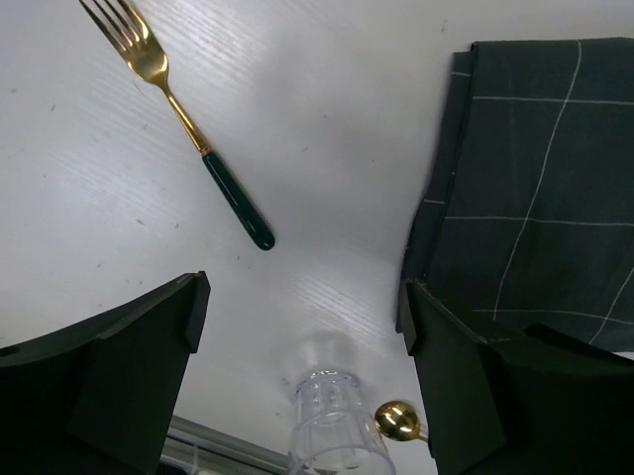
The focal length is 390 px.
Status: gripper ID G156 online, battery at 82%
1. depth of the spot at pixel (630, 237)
The distance between the lens and the spot at pixel (630, 237) is 304 mm.
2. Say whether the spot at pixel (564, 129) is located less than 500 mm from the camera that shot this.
yes
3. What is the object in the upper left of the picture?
It is a gold-coloured fork with a dark green handle.
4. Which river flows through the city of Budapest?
The Danube
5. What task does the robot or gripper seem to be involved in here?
Arranging or clearing tableware
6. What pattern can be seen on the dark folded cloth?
It has thin, pale lines that cross to form a large grid.
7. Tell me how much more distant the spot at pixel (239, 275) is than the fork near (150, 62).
The spot at pixel (239, 275) sits deeper in the scene than the fork near (150, 62), by 66 mm.
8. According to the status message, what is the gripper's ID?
G156
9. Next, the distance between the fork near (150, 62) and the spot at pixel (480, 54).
The direct distance between the fork near (150, 62) and the spot at pixel (480, 54) works out to 216 mm.
